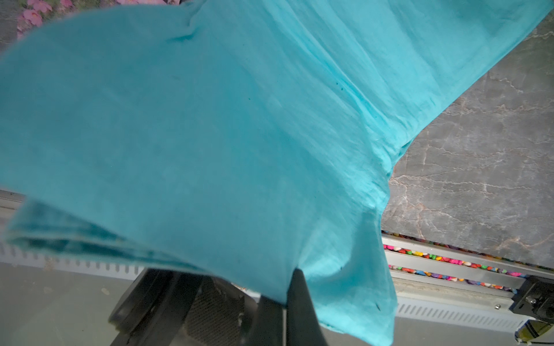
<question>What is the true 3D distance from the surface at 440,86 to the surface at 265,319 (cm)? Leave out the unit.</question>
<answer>24.0</answer>
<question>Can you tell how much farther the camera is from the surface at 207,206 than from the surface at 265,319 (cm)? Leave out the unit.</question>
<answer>4.5</answer>
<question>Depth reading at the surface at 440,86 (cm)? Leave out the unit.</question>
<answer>18.9</answer>
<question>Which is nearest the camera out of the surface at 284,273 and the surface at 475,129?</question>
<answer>surface at 284,273</answer>
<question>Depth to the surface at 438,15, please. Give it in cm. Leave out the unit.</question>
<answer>17.5</answer>
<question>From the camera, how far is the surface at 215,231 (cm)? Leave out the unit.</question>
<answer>10.2</answer>
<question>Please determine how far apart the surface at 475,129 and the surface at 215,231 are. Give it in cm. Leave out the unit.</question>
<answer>29.8</answer>
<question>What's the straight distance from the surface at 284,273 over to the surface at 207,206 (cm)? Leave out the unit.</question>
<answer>5.4</answer>
